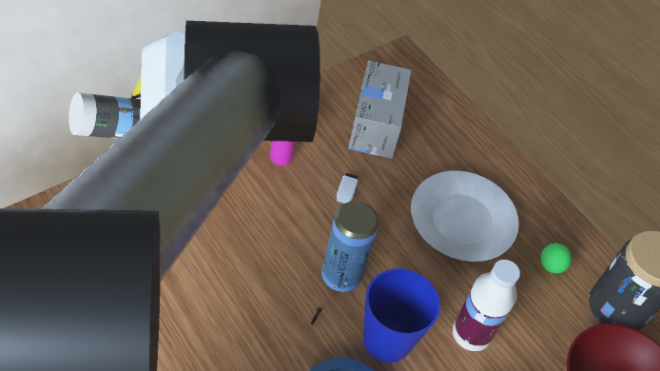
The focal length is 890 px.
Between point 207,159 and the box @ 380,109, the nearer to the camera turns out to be point 207,159.
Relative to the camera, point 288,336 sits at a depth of 1.1 m.
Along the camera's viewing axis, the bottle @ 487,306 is 1.0 m out.
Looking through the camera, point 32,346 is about 0.4 m away.
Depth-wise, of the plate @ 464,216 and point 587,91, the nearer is the plate @ 464,216.
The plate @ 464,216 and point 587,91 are 1.2 m apart.
